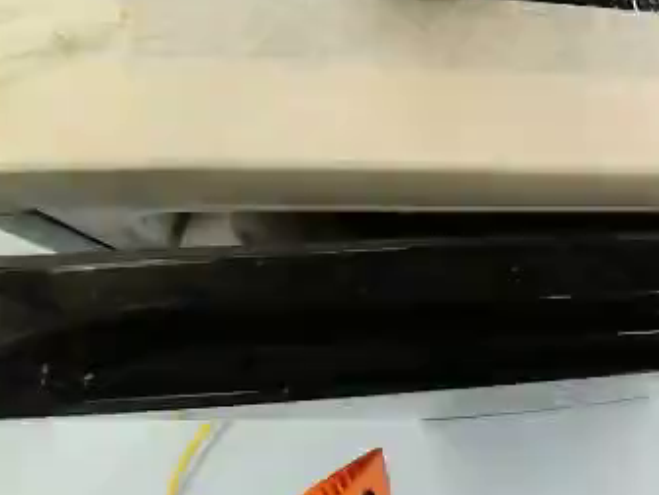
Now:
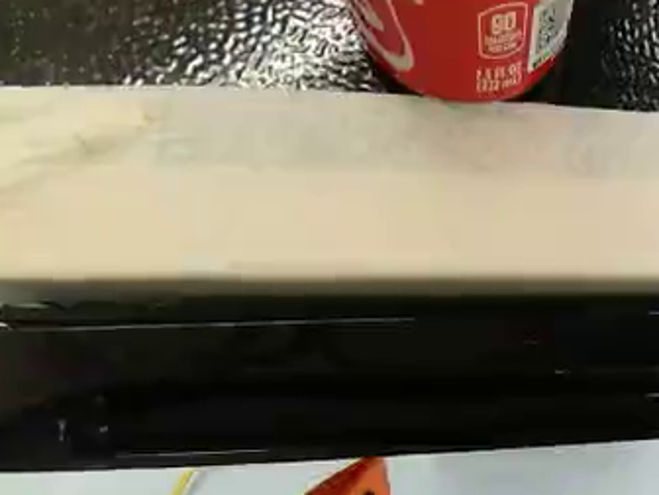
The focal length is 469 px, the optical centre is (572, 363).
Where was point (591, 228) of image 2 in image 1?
[572, 127]
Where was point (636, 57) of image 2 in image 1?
out of view
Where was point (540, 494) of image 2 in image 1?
[540, 467]
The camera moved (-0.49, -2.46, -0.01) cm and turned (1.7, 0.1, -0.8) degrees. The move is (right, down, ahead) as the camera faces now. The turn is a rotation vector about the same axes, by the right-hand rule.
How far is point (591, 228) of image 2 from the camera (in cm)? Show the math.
In image 1: (572, 127)
Lens distortion: small
With the camera's turn undone = (572, 127) rotated by (-1.7, -0.1, 0.8) degrees = (574, 144)
Shift in y = 144 - 228 = -84 px
Pixels from centre = 144 - 363 = -219 px
Depth = (focal length · move down - pixels from centre · move ahead) / shift = (469 · (-2.46) - (-219) · (-0.01)) / (-84) = (-1153.74 - 2.19) / (-84) = -1155.93 / (-84) = 13.8 cm
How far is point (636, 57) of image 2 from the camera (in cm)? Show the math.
In image 1: out of view, so can't triangulate
Depth by eye ≈ 15.7 cm
